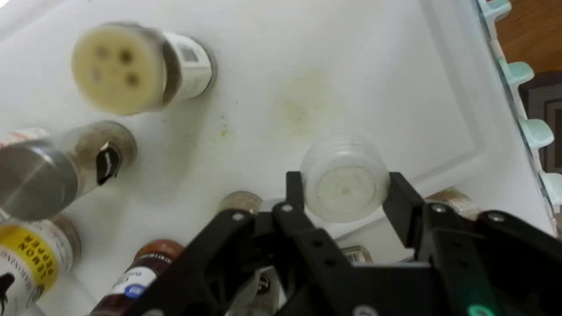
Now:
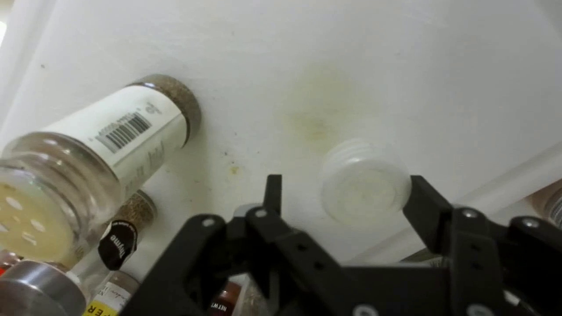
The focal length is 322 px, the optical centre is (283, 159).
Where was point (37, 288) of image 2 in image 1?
[50, 160]
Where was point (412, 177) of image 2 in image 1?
moved
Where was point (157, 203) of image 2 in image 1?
[139, 149]
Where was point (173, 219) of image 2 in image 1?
[148, 167]
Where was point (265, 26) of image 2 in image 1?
[288, 30]
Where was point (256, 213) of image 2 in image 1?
on the gripper
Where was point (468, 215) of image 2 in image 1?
on the gripper
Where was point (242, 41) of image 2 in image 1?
[268, 35]
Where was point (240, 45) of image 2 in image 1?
[265, 38]
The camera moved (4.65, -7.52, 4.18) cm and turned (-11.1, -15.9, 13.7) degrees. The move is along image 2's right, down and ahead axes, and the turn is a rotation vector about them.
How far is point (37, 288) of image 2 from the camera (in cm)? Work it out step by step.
Match in image 1: (50, 160)
Lens distortion: small
Corrected for the turn = (50, 160) rotated by (11.1, 15.9, -13.7) degrees = (164, 140)
Parallax in y = 140 - 288 = -148 px
Pixels from centre = 140 - 159 = -19 px
Depth = (focal length * move down - pixels from centre * move ahead) / parallax = (322 * (-7.52) - (-19) * 4.18) / (-148) = (-2421.44 - (-79.42)) / (-148) = -2342.02 / (-148) = 15.8 cm
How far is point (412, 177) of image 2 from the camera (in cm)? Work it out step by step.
Match in image 1: it moved, so can't triangulate
Depth by eye: about 16.0 cm
